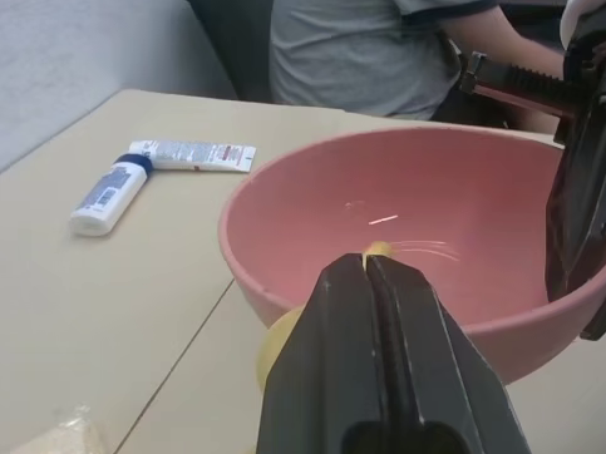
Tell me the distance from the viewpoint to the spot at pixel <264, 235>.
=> about 20.3cm
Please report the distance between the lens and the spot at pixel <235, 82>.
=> about 91.9cm
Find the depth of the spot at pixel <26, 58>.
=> about 66.6cm
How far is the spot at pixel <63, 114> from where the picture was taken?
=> about 72.7cm
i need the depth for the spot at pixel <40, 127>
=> about 69.6cm
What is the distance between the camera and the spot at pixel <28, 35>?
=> about 66.4cm
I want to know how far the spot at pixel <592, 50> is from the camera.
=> about 18.0cm
